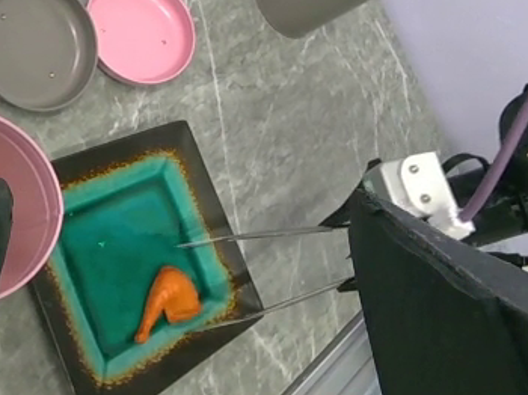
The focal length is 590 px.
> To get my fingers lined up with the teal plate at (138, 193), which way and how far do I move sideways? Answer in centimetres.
5.4 left
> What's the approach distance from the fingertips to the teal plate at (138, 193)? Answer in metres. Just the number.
0.214
